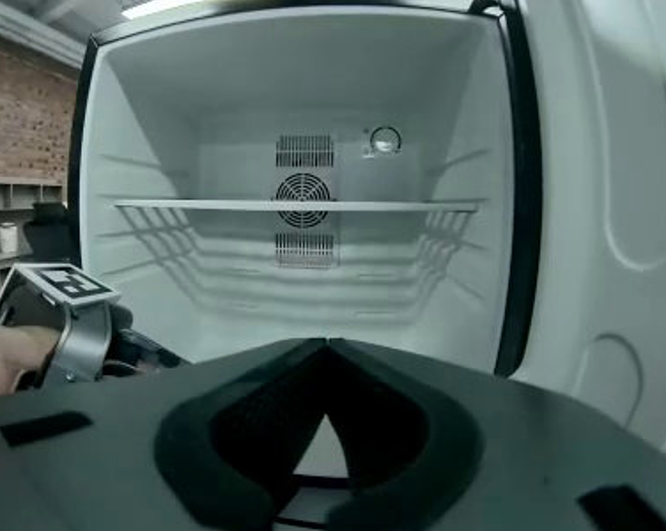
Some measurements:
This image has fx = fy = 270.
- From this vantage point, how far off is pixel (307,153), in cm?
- 38 cm
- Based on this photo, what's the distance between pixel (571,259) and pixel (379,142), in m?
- 0.32 m
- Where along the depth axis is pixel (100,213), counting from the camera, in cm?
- 21 cm
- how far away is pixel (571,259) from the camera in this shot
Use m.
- 0.11 m
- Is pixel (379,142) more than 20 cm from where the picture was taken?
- yep
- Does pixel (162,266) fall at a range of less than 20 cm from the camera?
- nope
